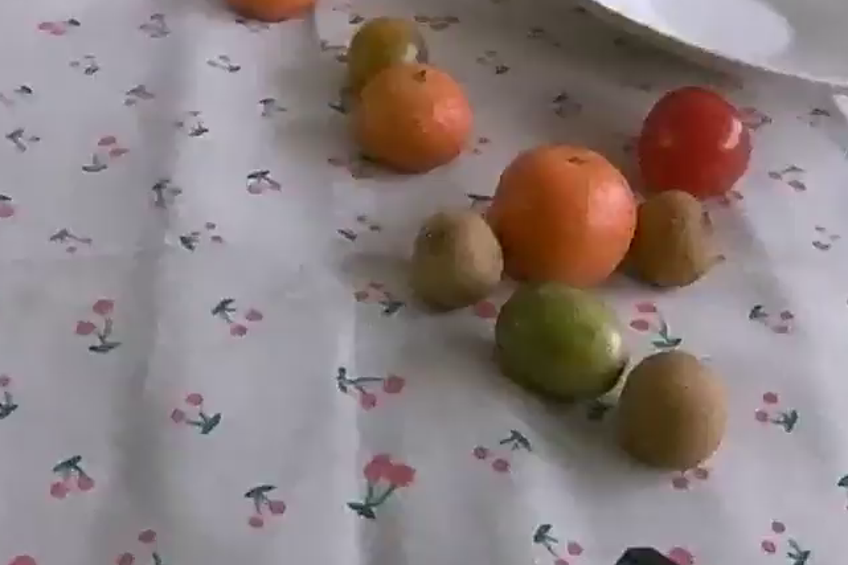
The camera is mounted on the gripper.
Turn this picture through a full turn: is the green fruit at 560,338 then on the left or right of it?
right
Would shoving the orange at 560,207 rightward bring it closer to the middle of the picture?
no
